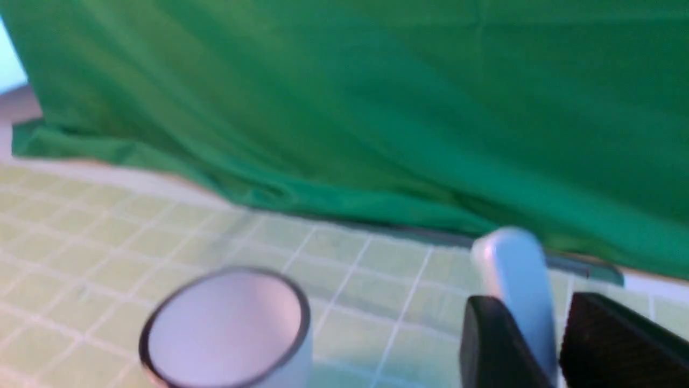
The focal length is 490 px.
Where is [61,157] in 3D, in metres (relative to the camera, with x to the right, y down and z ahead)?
(-0.321, -0.050, 0.537)

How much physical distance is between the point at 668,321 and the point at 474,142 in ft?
0.53

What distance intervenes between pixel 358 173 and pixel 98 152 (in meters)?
0.31

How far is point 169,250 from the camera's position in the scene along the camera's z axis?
0.39 metres

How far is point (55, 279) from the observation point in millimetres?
369

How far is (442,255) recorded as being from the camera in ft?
1.16

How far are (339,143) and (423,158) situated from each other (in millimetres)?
77

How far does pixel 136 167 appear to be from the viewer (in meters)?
0.50

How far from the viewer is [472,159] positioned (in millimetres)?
354

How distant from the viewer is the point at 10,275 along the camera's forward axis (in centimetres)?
37.8

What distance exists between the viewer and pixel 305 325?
9.11 inches

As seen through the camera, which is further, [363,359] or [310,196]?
[310,196]

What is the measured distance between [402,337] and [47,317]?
0.24 metres

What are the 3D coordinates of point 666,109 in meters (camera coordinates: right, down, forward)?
(0.183, -0.055, 0.288)

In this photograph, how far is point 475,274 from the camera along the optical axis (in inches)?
13.21

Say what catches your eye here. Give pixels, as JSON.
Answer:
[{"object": "spoon", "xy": [514, 269]}]

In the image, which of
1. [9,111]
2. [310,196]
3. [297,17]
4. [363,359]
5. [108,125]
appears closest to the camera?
[363,359]

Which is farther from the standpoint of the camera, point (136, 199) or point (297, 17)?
point (136, 199)
